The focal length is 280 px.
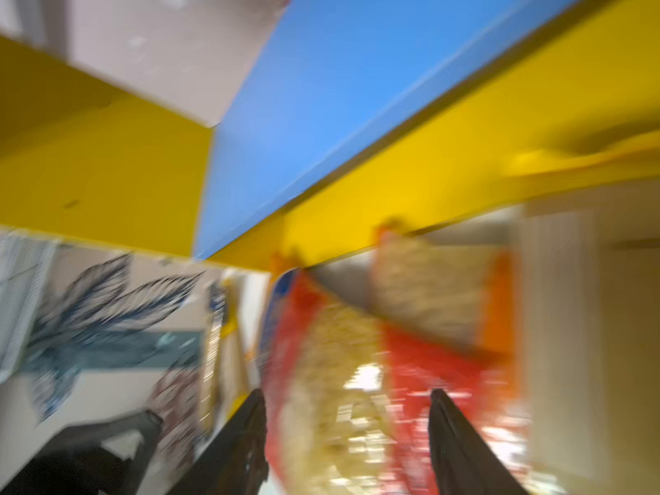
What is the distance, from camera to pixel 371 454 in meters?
0.184

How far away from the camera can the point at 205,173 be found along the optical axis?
0.421 metres

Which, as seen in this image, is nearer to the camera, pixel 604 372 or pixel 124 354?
pixel 604 372

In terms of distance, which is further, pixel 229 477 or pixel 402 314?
pixel 402 314

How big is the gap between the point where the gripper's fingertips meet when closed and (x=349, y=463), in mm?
135

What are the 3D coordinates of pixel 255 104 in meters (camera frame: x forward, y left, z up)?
(0.296, 0.077, 0.141)

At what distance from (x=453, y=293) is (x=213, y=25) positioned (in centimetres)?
58.7

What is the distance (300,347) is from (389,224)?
0.143 metres

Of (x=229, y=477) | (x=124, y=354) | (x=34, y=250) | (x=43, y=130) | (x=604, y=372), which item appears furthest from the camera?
(x=124, y=354)

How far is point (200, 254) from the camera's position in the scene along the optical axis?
14.34 inches

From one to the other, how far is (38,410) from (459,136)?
830 mm

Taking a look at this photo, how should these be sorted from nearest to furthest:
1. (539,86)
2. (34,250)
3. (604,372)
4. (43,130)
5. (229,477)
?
(229,477) < (604,372) < (539,86) < (43,130) < (34,250)

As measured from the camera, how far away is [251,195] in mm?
251

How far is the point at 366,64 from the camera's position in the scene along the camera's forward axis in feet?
0.471

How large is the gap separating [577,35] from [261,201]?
0.825 ft

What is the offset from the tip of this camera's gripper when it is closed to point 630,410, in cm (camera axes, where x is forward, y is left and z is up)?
(1.0, -11.6, -1.3)

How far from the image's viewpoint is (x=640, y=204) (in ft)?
0.364

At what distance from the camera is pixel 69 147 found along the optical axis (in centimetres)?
33.5

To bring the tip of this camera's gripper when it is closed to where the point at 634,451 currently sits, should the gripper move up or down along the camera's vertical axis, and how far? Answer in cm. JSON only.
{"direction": "down", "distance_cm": 2.6}

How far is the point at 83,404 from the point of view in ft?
1.979

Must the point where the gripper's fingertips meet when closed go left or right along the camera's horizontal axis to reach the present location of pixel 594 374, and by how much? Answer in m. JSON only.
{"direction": "right", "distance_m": 0.109}

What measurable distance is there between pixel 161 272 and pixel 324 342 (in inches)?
25.03

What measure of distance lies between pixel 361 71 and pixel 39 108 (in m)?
0.384

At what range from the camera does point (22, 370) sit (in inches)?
22.17

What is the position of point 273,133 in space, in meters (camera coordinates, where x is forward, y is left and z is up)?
(0.237, 0.047, 0.090)

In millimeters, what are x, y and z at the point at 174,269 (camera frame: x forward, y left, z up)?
(740, 395, -51)
